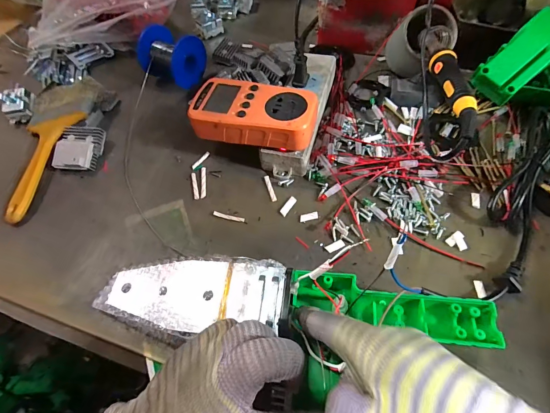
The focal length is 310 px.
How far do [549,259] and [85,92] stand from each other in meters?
0.54

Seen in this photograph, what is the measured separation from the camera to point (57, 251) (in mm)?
304

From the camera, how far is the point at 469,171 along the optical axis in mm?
334

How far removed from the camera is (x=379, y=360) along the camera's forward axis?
0.508 ft

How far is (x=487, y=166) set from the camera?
33.5cm

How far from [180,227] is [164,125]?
162 millimetres

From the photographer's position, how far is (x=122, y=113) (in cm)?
41.9

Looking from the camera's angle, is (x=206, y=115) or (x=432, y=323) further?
(x=206, y=115)

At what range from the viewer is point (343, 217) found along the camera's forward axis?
0.31 m

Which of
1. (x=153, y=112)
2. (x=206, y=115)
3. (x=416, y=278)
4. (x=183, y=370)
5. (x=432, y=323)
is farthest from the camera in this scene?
(x=153, y=112)

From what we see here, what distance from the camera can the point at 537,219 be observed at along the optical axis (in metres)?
0.30

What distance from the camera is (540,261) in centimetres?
28.3

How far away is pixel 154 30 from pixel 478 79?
0.41 meters

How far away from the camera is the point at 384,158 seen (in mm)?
341

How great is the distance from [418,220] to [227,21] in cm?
46.0

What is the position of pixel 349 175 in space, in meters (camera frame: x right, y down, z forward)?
(0.082, -0.034, 0.339)

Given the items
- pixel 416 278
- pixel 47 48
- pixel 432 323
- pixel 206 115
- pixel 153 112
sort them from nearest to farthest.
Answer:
pixel 432 323 → pixel 416 278 → pixel 206 115 → pixel 153 112 → pixel 47 48

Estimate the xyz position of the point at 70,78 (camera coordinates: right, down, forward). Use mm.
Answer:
(-305, -191, 458)

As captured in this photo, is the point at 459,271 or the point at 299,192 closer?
the point at 459,271

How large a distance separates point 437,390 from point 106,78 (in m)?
0.53

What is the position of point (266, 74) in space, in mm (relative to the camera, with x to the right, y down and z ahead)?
(-11, -160, 372)

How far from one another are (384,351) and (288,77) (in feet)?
1.10

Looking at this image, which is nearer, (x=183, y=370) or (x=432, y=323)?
(x=183, y=370)
